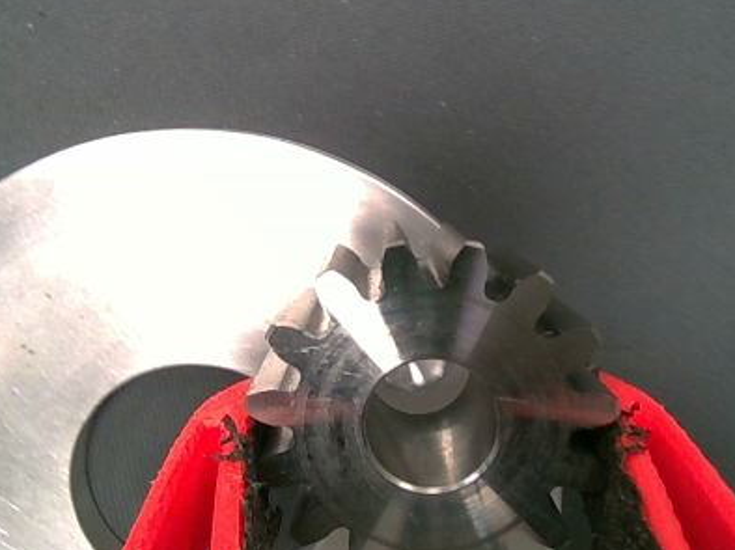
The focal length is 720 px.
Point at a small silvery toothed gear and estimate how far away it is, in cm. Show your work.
Position in the image: (457, 446)
Edges: (270, 352), (580, 482)
Apparent size = sqrt((580 - 270)^2 + (482 - 352)^2) = 336 px
Physical size ≈ 3.8 cm
Depth = focal length * physical size / apparent size = 720 * 3.8 / 336 = 8.1 cm
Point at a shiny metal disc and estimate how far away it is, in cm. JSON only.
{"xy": [135, 254], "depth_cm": 12.7}
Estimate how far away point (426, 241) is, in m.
0.125
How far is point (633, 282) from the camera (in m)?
0.134
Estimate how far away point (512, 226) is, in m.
0.133
